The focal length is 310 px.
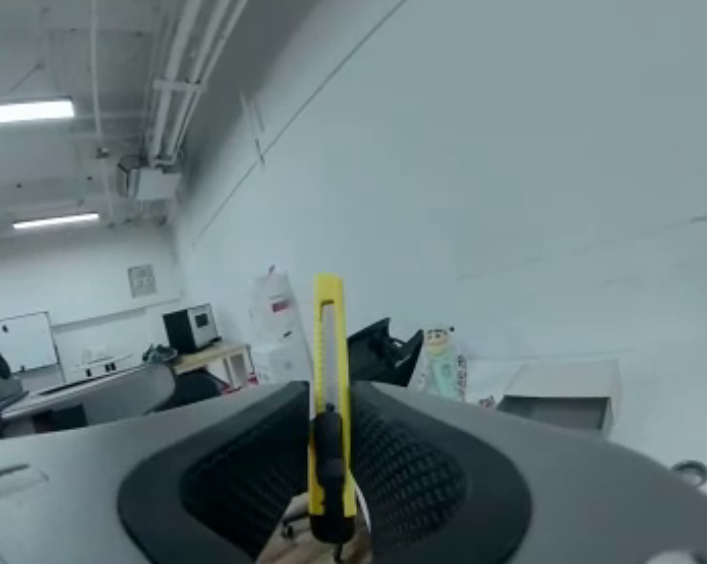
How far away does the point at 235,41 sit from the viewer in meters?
1.965

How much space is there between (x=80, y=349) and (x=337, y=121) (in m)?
5.984

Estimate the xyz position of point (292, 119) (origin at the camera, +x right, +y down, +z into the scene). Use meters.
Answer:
(-0.360, -0.971, 1.636)

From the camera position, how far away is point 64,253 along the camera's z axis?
4187 millimetres

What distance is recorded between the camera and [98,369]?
3.944 metres

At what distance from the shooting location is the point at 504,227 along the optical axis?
36.18 inches

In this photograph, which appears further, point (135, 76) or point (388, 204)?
point (135, 76)

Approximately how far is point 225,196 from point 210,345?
1828mm

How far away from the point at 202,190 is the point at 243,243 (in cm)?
128.1

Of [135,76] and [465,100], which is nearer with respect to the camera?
[465,100]

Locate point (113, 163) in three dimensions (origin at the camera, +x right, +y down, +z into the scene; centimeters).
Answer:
(-311.5, -144.0, 307.7)

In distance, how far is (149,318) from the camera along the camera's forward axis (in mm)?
5183

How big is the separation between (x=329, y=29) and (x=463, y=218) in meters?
1.185

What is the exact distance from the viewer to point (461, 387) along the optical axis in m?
0.853

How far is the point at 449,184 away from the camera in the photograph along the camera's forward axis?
3.362 ft

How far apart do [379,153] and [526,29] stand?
724mm

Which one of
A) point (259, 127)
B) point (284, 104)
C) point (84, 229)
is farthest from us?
point (84, 229)

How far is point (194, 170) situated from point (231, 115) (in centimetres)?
150.5

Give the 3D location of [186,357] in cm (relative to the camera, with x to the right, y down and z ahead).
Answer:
(-172.5, 83.6, 295.1)

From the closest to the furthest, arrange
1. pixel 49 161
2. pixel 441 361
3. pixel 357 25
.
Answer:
1. pixel 441 361
2. pixel 357 25
3. pixel 49 161

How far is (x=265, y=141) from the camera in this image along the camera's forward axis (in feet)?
6.321

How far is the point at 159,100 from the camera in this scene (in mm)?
1839

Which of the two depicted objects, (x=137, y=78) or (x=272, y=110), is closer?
(x=272, y=110)
